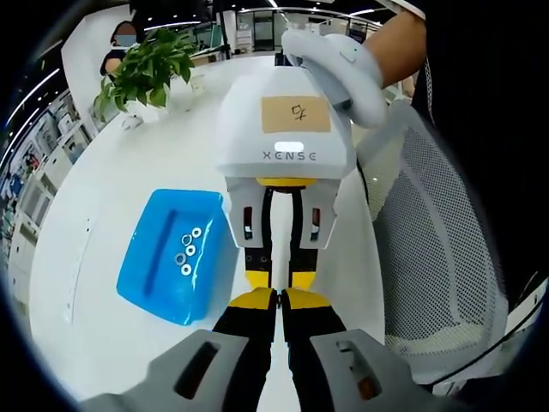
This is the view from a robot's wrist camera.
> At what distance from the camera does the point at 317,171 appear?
6.9 cm
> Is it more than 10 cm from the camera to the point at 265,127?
nope
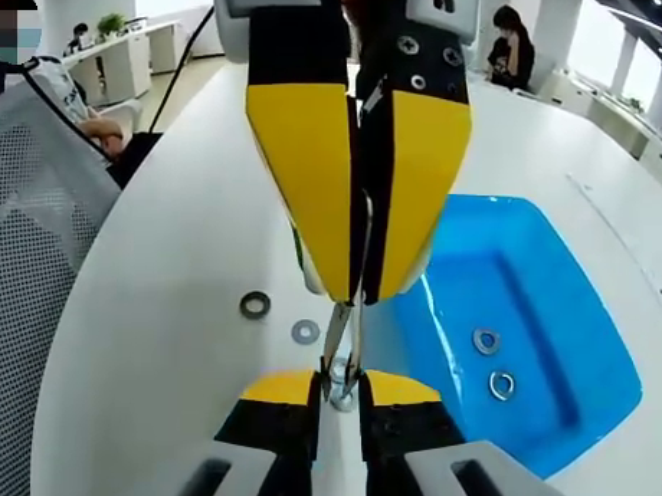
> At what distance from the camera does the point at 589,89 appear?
191.6 cm
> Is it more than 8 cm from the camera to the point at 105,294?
yep
